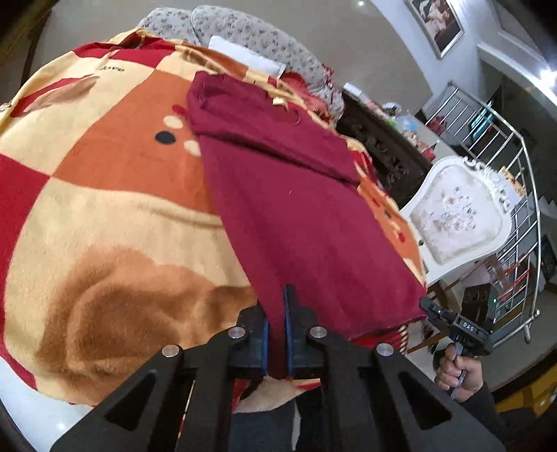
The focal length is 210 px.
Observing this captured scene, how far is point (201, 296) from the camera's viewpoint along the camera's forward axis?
0.133 metres

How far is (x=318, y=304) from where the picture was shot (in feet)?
0.572

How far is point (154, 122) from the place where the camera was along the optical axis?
0.213 metres

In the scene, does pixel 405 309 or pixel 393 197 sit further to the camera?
pixel 393 197

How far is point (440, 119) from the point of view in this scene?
171.6cm

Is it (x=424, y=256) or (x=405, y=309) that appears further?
(x=424, y=256)

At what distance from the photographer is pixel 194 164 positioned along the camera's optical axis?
21.4cm

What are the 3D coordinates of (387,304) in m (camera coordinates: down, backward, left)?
(0.088, -0.226, -0.135)

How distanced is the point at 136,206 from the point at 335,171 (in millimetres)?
368

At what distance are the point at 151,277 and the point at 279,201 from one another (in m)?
0.161

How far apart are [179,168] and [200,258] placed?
0.105 metres

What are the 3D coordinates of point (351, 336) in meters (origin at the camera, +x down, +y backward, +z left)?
(0.095, -0.170, -0.068)

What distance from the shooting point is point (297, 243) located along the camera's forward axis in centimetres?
20.9

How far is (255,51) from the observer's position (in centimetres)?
79.4

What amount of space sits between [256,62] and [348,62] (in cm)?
94.4

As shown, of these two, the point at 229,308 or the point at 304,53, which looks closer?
the point at 229,308

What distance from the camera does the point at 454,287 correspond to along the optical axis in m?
1.212

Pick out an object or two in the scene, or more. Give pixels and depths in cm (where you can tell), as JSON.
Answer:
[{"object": "dark red knit garment", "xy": [296, 194], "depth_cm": 27.3}, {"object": "white chair", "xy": [459, 216], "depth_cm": 64.1}, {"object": "floral cushion", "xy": [251, 31]}, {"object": "metal railing", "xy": [515, 167]}, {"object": "patterned blanket", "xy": [115, 216], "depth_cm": 12.4}]
